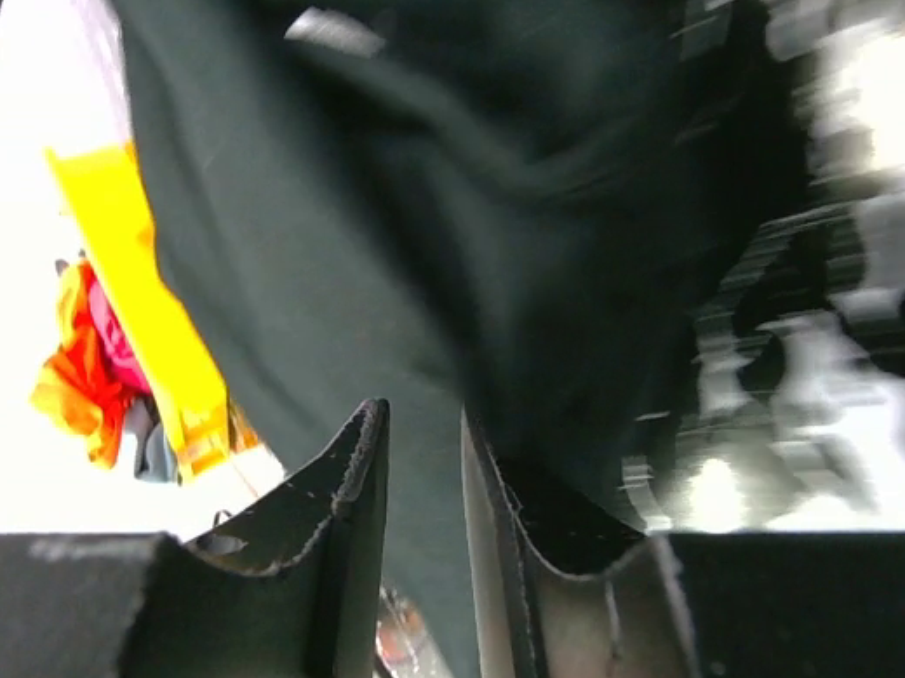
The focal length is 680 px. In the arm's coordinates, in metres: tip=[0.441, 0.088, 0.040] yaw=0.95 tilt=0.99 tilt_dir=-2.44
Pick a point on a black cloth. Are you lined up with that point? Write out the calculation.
Black cloth: pixel (484, 212)
Spot straight below the gripper: (435, 406)
Gap right in the picture: about 0.004 m
Gap up in the picture: about 0.047 m
Picture right, in the arm's axes = (cos(yaw), sin(yaw)) = (cos(0.95), sin(0.95)) = (0.582, 0.813)
Picture up, in the arm's axes = (-sin(yaw), cos(yaw)) = (-0.813, 0.582)
Move = gap right * picture right + gap up * picture up = 0.004 * (0.582, 0.813) + 0.047 * (-0.813, 0.582) = (-0.036, 0.031) m
New position = tip + move = (0.441, 0.088) + (-0.036, 0.031) = (0.405, 0.119) m
Length of the move = sqrt((-0.036)^2 + 0.031^2) = 0.048 m
Lined up (within 0.02 m)? 0.048 >= 0.02, so no
